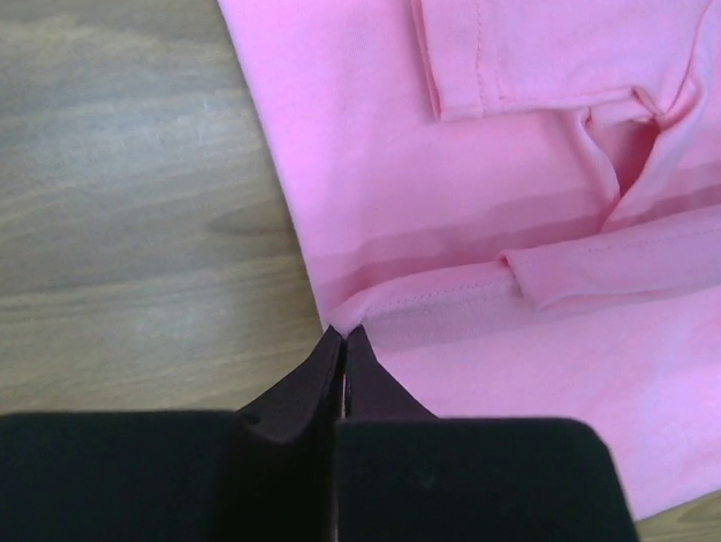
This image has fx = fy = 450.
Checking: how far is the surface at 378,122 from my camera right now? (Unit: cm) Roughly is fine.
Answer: approximately 15 centimetres
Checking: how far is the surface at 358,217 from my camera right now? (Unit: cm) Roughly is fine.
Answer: approximately 16 centimetres
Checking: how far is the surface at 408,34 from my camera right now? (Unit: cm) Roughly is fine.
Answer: approximately 14 centimetres
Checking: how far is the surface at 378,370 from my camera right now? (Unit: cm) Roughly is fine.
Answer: approximately 10 centimetres
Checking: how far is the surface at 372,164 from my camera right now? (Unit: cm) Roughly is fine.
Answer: approximately 15 centimetres
